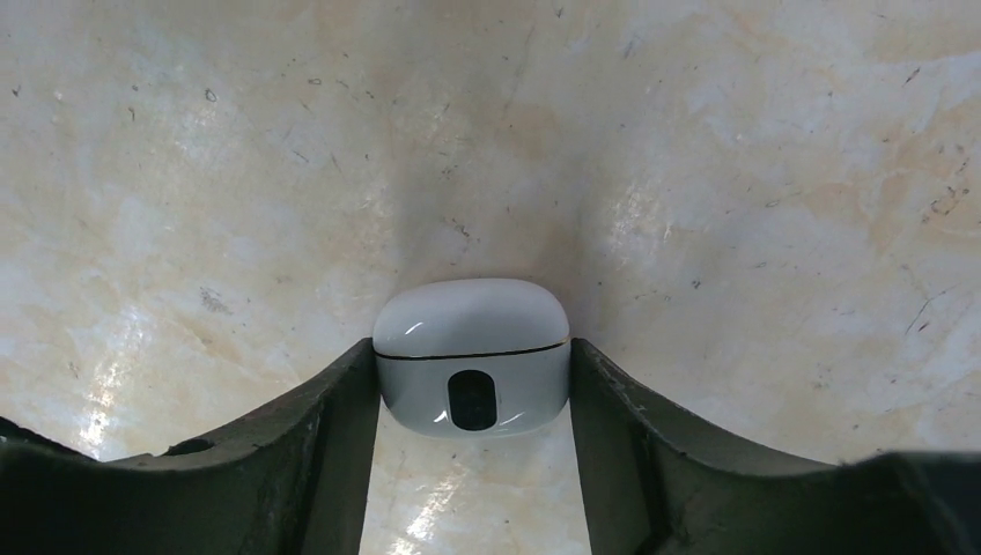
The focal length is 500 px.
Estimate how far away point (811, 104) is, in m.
0.127
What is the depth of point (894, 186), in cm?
13.3
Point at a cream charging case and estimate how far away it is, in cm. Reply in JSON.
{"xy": [471, 334], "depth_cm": 12.9}
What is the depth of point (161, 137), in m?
0.135
